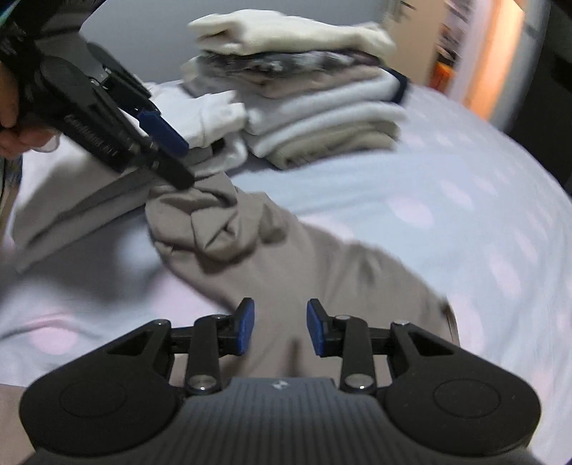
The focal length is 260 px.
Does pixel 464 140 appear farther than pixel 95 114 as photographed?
Yes

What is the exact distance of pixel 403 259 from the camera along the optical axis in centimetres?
28.8

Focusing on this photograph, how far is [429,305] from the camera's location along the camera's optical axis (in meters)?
0.244

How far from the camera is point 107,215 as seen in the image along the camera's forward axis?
24.9cm

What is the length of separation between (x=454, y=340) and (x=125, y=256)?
352 mm

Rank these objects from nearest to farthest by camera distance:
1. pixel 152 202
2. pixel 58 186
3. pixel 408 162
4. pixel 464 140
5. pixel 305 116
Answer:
pixel 58 186 → pixel 152 202 → pixel 305 116 → pixel 408 162 → pixel 464 140

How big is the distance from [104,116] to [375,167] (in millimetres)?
392

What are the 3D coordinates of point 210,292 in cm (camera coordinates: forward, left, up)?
(22.8, 6.5, -4.7)

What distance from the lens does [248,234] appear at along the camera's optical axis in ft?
0.810

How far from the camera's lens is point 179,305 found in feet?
0.718

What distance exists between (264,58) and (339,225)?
220 millimetres

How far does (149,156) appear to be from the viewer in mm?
155

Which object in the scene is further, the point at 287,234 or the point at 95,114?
the point at 287,234

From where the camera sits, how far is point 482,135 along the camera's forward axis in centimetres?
76.4

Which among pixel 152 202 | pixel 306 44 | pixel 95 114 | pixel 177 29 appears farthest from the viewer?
pixel 177 29

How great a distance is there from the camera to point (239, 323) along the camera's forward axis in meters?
0.099

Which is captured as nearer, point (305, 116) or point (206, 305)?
point (206, 305)

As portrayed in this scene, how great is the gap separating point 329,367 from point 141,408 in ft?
0.598

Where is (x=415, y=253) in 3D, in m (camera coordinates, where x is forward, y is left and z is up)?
(0.298, -0.161, -0.017)

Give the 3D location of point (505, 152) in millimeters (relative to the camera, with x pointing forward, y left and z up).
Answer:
(712, -845, 328)

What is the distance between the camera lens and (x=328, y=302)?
23.8cm

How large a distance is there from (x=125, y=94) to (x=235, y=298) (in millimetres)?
204

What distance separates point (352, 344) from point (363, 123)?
45.7 cm
